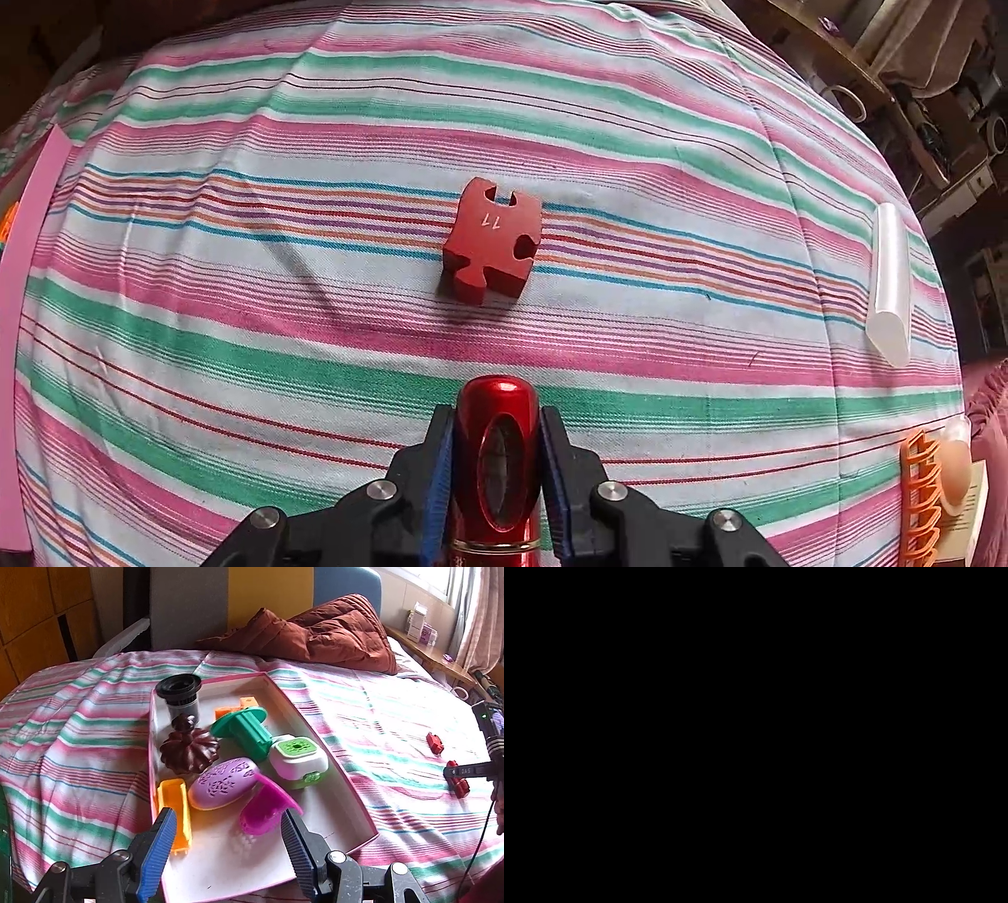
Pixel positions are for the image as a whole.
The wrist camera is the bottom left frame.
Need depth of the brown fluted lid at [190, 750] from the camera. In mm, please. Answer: Close to 222 mm.
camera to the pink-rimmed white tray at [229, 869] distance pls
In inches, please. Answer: It's about 6.9 in away.
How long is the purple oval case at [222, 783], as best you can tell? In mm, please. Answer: Probably 73 mm.
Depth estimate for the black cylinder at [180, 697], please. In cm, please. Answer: The black cylinder at [180, 697] sits about 25.0 cm away.
